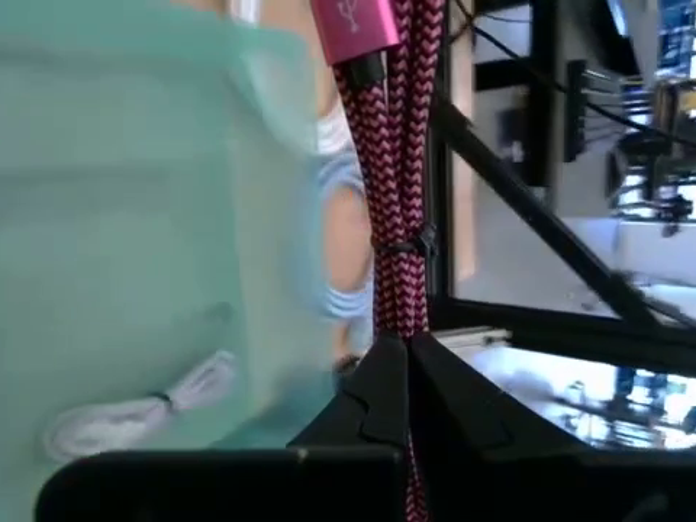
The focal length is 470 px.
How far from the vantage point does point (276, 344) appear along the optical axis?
0.349m

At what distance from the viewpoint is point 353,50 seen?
93mm

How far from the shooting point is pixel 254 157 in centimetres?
31.5

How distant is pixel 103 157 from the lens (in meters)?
0.238

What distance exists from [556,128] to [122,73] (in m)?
0.672

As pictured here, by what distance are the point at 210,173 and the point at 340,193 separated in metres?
0.133

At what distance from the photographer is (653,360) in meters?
0.383

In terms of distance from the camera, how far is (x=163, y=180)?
0.872 ft

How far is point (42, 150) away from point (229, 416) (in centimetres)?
19.7

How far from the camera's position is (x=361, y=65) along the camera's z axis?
0.307 ft

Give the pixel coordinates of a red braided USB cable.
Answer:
(392, 174)

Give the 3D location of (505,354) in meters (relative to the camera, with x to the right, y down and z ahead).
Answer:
(0.161, 0.096, 0.475)

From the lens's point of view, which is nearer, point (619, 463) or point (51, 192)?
point (619, 463)

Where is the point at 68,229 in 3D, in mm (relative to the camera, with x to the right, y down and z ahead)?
(-134, -15, 227)

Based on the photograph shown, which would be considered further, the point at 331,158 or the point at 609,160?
the point at 609,160

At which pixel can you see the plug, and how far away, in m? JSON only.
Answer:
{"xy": [355, 26], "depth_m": 0.091}

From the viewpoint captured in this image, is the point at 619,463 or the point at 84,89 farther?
the point at 84,89

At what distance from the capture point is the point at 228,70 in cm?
29.3

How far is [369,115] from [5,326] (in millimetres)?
202
